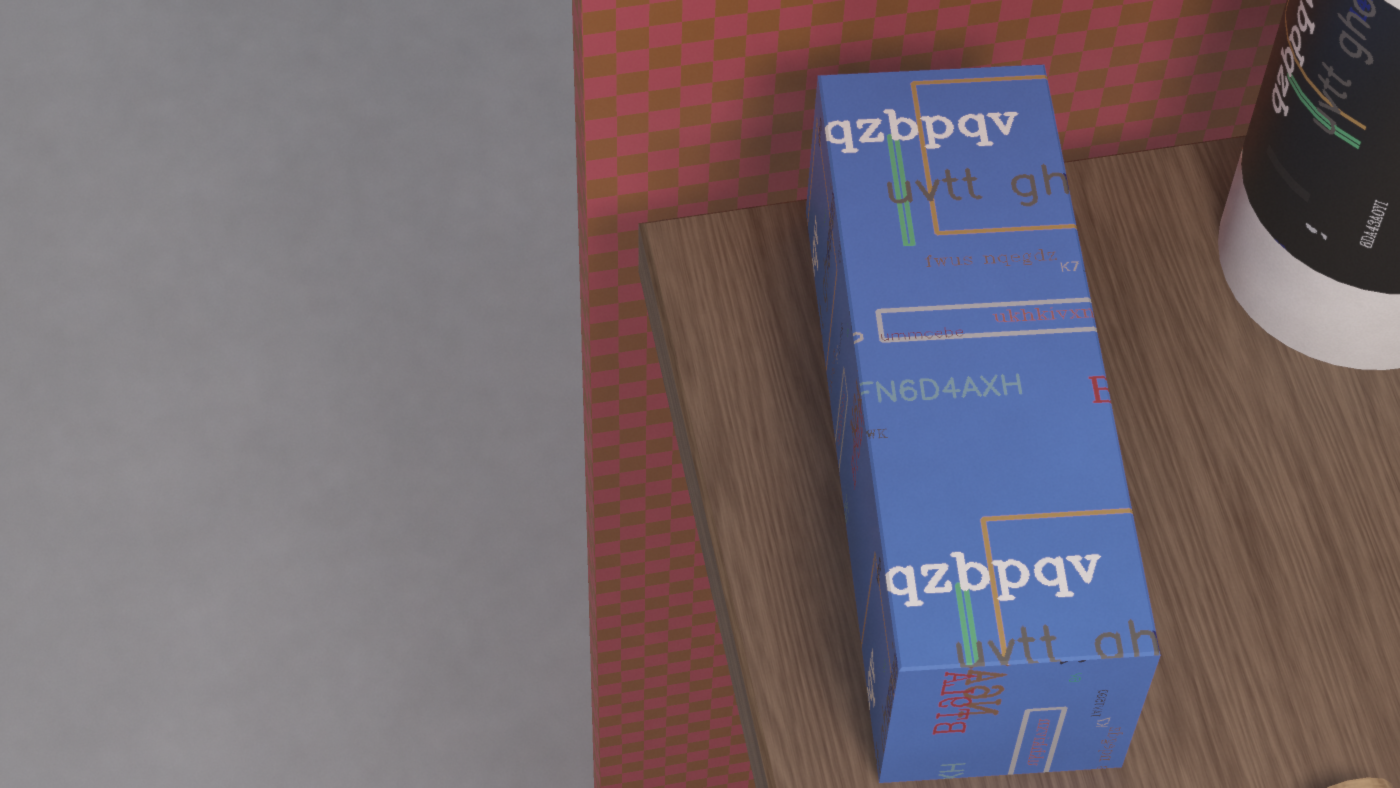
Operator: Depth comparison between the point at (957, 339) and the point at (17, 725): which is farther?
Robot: The point at (17, 725), by depth.
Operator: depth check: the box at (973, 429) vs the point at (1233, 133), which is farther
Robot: the point at (1233, 133)
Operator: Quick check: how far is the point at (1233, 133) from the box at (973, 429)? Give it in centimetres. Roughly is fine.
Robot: They're about 27 centimetres apart.
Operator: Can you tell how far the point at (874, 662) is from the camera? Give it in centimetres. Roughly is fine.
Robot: The depth is 75 centimetres.
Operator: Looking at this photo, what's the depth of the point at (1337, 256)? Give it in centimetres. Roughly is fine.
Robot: Maybe 80 centimetres.
